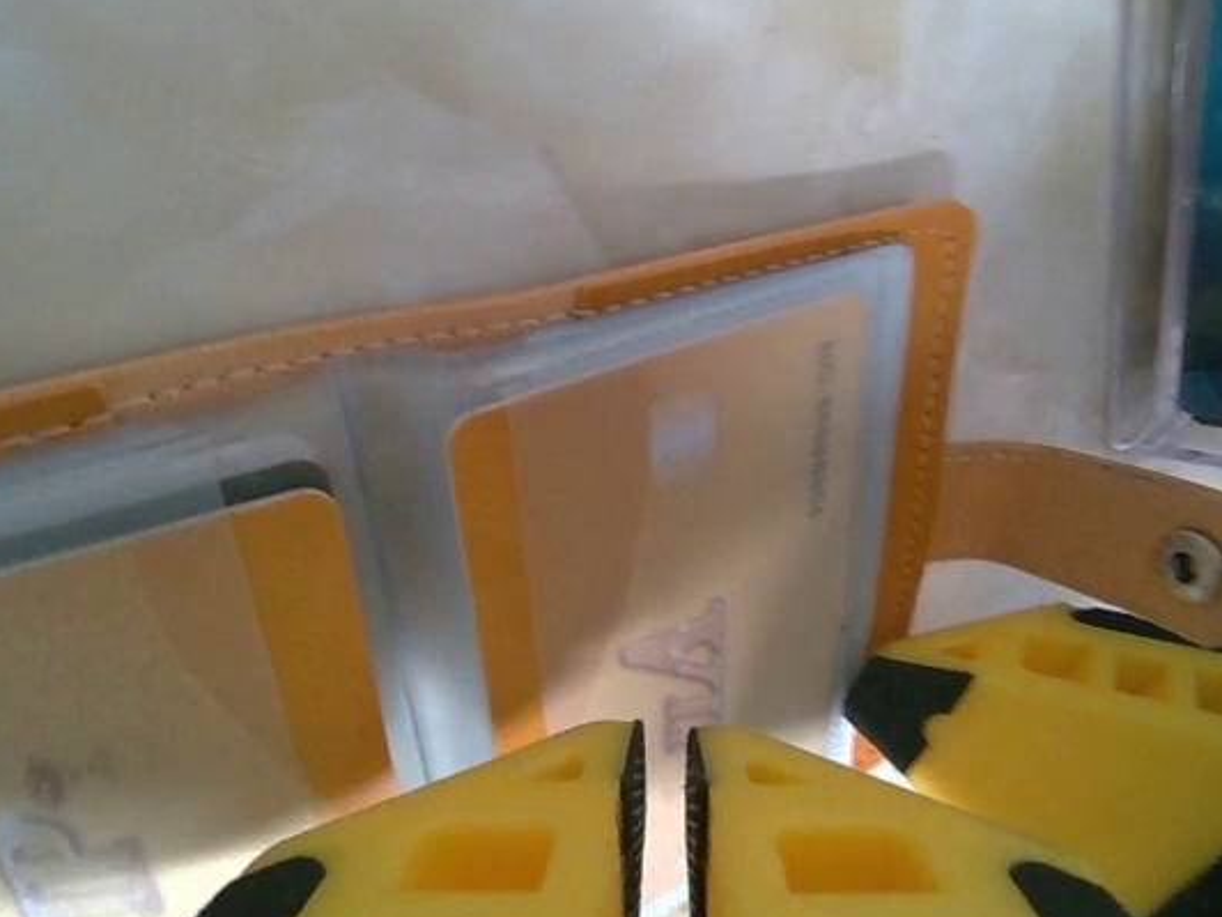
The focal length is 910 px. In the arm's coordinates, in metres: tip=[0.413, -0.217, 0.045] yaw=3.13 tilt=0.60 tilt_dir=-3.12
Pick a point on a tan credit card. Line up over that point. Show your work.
Tan credit card: at (658, 509)
Going straight down, the gripper lands at: (602, 695)
Error right in the image: about 0.008 m
Error up in the image: about 0.022 m
Image right, in the arm's axes = (cos(yaw), sin(yaw)) = (cos(3.13), sin(3.13)) = (-1.000, 0.012)
Image up, in the arm's axes = (-sin(yaw), cos(yaw)) = (-0.012, -1.000)
Move = error right * image right + error up * image up = 0.008 * (-1.000, 0.012) + 0.022 * (-0.012, -1.000) = (-0.008, -0.022) m
Goal = tip + move = (0.413, -0.217) + (-0.008, -0.022) = (0.405, -0.239) m
Distance to move = sqrt((-0.008)^2 + (-0.022)^2) = 0.023 m
Lined up already (within 0.02 m)? 0.023 >= 0.02, so no
